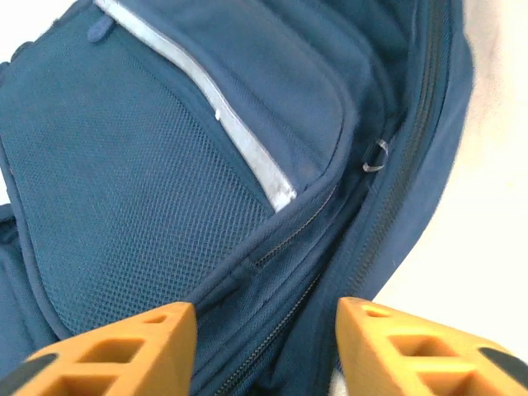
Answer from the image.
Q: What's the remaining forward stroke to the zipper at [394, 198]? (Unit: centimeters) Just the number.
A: 3.9
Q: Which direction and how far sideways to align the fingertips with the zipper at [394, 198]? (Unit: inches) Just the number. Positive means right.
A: 1.8
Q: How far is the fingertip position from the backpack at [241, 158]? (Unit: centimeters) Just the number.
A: 6.5
